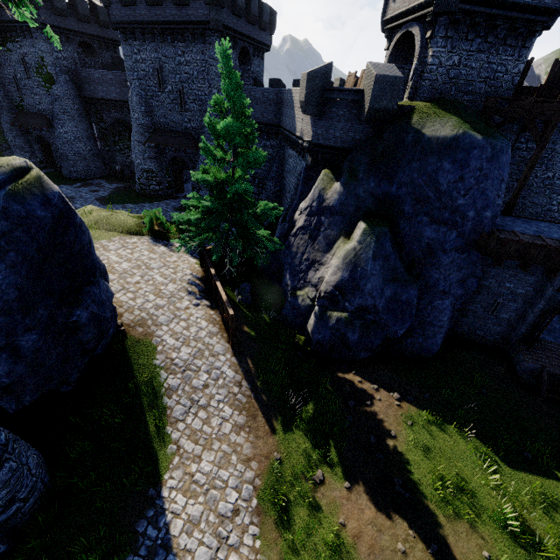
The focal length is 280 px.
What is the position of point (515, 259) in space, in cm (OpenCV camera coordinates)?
(1042, -91, 1238)

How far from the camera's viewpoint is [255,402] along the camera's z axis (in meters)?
10.7

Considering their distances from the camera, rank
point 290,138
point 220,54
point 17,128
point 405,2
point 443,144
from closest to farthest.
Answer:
1. point 220,54
2. point 443,144
3. point 405,2
4. point 290,138
5. point 17,128

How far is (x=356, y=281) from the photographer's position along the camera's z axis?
12625 mm

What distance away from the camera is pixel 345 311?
12945mm

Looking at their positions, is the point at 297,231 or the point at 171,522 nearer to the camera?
the point at 171,522

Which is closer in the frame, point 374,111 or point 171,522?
point 171,522

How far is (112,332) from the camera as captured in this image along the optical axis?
9.73 metres

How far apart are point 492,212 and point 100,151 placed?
139 ft

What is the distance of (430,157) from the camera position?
1237 cm

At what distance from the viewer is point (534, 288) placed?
41.7 feet

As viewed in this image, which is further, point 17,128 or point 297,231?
point 17,128

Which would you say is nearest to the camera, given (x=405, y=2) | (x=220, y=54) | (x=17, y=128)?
(x=220, y=54)

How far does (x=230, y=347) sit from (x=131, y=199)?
2429 centimetres

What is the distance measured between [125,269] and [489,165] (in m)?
17.4

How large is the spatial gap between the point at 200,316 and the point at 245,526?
7.78m

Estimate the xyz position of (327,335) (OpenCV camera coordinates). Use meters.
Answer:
(2.29, 2.66, 13.43)

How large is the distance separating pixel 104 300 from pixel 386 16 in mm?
19812

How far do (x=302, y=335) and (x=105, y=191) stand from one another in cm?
2859

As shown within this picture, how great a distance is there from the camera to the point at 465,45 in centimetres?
1251

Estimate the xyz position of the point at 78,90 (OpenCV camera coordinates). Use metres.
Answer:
(-23.03, -21.63, 31.97)

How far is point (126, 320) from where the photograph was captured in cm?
1160

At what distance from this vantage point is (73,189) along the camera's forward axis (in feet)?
99.2
